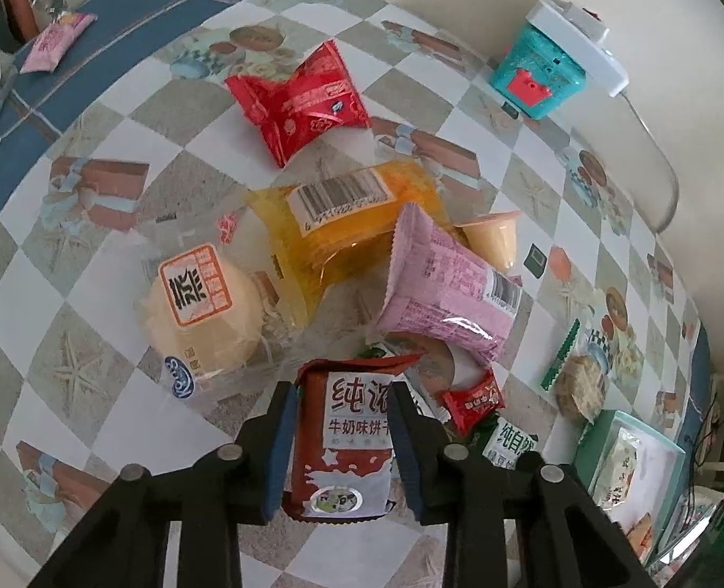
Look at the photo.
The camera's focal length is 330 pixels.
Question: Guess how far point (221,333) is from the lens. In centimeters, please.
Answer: 12.0 cm

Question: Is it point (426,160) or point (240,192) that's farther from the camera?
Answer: Point (426,160)

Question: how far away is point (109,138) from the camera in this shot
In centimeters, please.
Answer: 16.0 cm

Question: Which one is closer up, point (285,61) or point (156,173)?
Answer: Point (156,173)

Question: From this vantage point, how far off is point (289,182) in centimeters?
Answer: 18.9 cm

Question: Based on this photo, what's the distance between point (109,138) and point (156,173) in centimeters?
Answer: 5.9 cm

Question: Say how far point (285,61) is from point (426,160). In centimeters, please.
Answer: 14.3 cm

